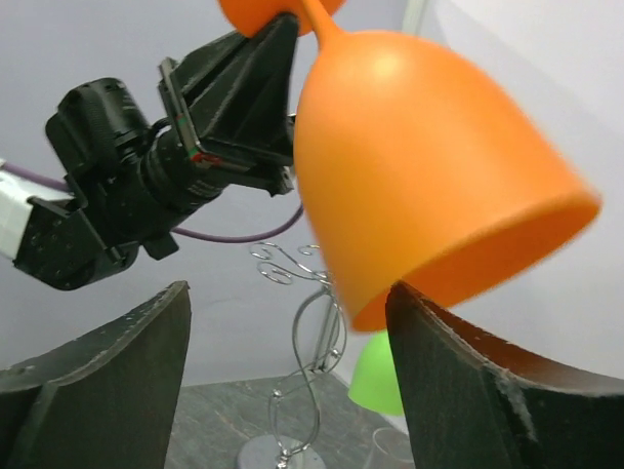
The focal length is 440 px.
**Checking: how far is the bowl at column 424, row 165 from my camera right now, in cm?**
roughly 12.5 centimeters

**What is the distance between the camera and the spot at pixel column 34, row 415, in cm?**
roughly 5.6 centimeters

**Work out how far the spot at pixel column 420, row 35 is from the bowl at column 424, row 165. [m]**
roughly 0.990 meters

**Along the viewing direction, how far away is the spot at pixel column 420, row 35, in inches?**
roughly 39.2 inches

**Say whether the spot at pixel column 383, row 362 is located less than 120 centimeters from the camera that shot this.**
yes

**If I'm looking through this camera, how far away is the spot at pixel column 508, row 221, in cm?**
roughly 11.4 centimeters

